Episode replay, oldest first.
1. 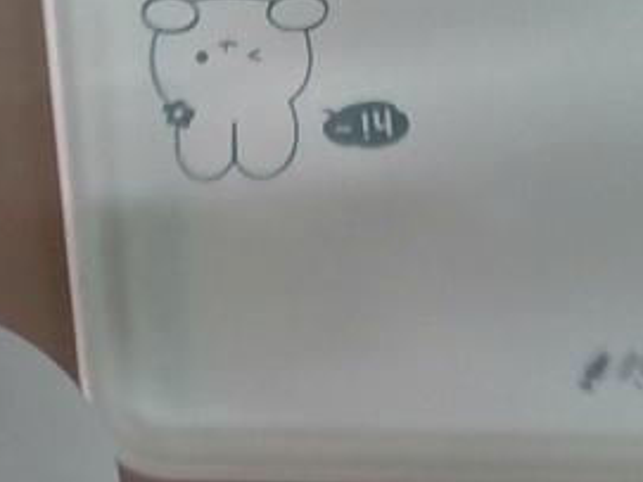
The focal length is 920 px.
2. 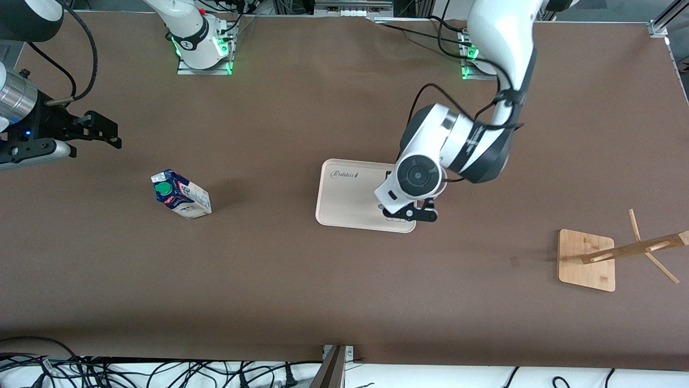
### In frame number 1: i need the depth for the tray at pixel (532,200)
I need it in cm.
~32.4 cm

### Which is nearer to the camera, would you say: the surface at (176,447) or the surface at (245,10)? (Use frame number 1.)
the surface at (245,10)

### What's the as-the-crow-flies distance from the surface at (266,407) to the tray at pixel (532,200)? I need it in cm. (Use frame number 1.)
~12.0 cm

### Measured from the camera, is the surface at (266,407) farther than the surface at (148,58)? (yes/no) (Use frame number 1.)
yes

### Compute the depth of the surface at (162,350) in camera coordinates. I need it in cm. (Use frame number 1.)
~33.6 cm

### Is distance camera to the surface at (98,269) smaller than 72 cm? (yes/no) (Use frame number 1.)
yes

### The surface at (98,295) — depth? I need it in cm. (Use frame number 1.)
~32.5 cm

